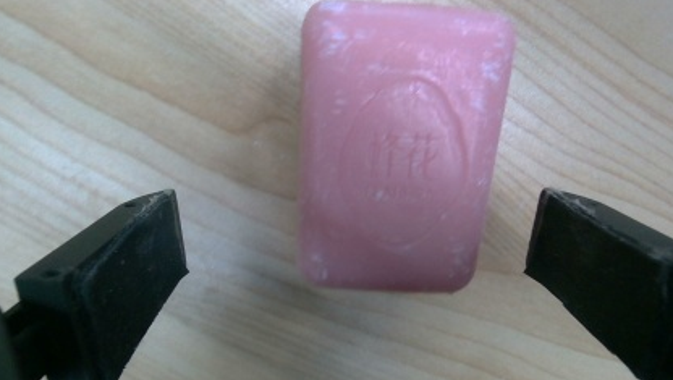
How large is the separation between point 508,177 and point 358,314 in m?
0.07

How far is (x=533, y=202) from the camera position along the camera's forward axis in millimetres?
121

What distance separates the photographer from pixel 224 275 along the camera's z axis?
12.5 cm

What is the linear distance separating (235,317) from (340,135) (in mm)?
84

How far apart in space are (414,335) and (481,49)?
0.10 metres

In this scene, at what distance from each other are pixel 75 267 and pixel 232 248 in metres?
0.07

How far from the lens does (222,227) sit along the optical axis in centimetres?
12.1

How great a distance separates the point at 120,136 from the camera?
4.45 inches

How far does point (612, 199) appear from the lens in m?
0.12

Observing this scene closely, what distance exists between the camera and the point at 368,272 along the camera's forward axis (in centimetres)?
9.4

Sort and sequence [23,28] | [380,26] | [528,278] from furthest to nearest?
[528,278] > [23,28] > [380,26]

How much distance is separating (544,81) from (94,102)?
0.14 meters

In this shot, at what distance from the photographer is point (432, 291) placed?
0.10m

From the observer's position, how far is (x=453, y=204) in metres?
0.09

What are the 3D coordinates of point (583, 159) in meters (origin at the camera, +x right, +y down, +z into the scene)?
(0.083, -0.010, 0.118)

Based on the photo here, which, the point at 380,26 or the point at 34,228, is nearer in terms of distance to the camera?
the point at 380,26

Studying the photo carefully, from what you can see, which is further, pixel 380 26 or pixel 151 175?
pixel 151 175

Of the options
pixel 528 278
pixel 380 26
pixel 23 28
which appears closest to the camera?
pixel 380 26

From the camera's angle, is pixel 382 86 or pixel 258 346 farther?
pixel 258 346

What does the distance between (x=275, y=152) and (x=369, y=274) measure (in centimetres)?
5.0

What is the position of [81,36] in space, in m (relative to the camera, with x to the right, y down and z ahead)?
(-0.077, -0.047, 0.105)

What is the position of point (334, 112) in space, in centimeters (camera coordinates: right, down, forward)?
(-0.1, -1.9, 8.4)

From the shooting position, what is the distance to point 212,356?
13.3 centimetres
